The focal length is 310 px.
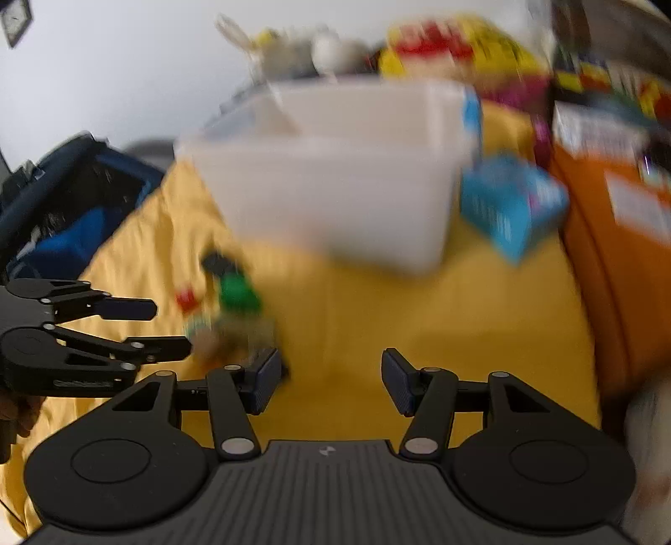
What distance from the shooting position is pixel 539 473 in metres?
0.04

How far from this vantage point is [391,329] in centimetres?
24.9

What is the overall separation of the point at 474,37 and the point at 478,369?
0.42 meters

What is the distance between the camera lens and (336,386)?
221 mm

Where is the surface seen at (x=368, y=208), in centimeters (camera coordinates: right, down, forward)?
(2.7, -5.7, 24.0)

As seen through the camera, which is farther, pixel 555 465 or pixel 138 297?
pixel 138 297

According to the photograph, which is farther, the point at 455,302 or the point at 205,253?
the point at 205,253

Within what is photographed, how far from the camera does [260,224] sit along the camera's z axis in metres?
0.32

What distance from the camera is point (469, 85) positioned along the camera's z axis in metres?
0.34

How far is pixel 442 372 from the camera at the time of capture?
0.305 feet

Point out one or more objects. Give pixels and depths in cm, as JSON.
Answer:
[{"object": "dark blue bag", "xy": [71, 196], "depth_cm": 64.3}, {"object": "blue carton", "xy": [509, 206], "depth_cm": 25.7}]

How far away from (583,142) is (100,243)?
0.83 meters

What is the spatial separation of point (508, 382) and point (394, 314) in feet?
0.59

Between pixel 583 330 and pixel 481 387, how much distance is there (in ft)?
0.66

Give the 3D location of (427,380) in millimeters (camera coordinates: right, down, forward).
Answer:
(30, 32, 95)

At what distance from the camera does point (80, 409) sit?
0.22m

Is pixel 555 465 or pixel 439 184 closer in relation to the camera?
pixel 555 465

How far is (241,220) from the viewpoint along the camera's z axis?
1.080 ft
